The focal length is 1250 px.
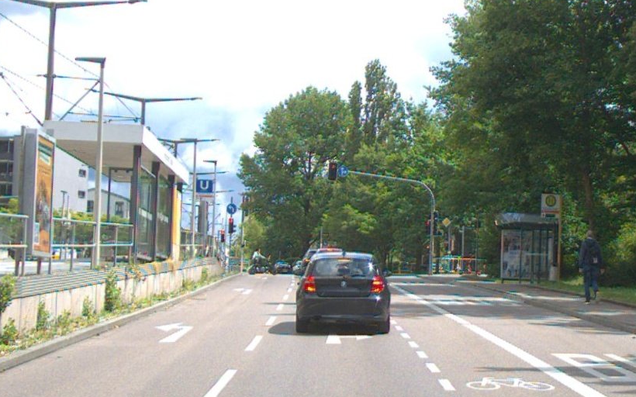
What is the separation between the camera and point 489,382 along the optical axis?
562 inches

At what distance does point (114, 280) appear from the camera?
2597 centimetres

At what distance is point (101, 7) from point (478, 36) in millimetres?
15432

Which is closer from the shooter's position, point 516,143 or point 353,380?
point 353,380

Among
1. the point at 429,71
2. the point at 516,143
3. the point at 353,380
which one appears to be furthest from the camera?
the point at 429,71

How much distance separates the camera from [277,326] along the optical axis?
959 inches

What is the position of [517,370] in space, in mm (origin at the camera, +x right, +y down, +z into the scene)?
(2553, 2092, 15813)

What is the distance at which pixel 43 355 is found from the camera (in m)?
17.5

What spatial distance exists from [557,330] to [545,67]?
22.5m

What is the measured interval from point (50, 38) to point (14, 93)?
7.54 ft

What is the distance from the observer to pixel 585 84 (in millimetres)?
45019

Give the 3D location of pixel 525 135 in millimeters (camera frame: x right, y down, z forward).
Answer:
(8170, -2391, 48948)

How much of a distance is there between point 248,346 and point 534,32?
32908 mm

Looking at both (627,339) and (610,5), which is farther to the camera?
(610,5)

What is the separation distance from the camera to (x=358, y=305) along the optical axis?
21.5 meters

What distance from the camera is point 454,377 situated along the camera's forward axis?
49.2 ft

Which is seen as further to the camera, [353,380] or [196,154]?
[196,154]

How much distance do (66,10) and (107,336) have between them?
2721cm

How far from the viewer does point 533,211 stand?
5909 centimetres

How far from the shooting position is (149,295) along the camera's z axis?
31827mm

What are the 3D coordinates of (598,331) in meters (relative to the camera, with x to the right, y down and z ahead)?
(5.45, 2.46, 23.95)

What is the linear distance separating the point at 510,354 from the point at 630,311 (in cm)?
1194

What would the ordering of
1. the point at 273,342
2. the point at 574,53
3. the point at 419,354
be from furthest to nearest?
1. the point at 574,53
2. the point at 273,342
3. the point at 419,354
